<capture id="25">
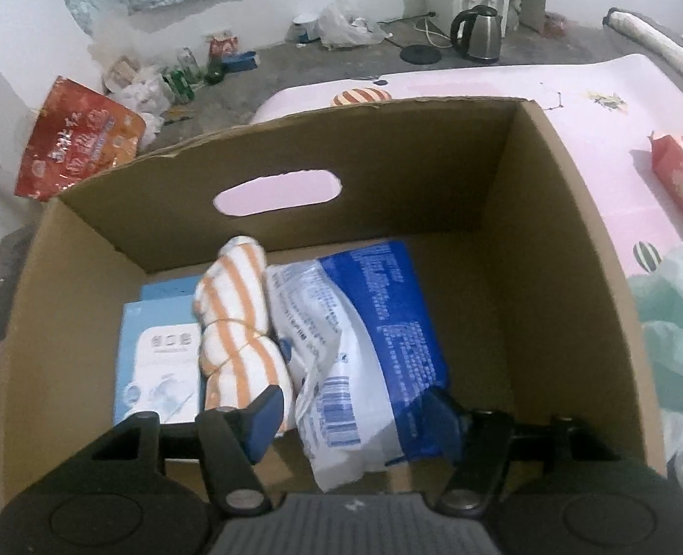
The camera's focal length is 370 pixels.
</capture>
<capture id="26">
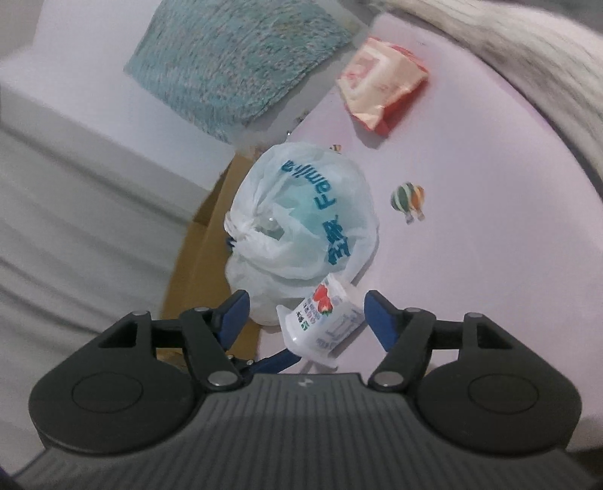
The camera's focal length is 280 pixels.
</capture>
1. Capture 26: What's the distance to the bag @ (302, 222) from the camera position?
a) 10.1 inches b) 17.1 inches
a) 10.1 inches
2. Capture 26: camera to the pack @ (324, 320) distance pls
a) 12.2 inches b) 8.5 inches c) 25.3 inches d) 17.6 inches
b) 8.5 inches
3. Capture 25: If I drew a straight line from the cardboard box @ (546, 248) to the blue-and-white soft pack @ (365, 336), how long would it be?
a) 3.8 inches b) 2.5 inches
a) 3.8 inches
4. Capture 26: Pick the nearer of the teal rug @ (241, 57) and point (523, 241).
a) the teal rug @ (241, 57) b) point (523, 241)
b) point (523, 241)
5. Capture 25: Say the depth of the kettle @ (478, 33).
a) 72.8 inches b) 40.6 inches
b) 40.6 inches
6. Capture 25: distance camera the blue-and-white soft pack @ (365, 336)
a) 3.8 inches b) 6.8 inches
b) 6.8 inches
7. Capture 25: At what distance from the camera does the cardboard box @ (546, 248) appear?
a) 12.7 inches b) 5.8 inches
b) 5.8 inches
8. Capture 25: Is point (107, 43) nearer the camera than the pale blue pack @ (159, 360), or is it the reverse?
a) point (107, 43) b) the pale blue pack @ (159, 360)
b) the pale blue pack @ (159, 360)
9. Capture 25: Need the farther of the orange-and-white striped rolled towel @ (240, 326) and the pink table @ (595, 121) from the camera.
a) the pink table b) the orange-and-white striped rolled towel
a) the pink table
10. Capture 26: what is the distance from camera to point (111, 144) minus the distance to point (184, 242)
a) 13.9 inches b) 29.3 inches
b) 29.3 inches
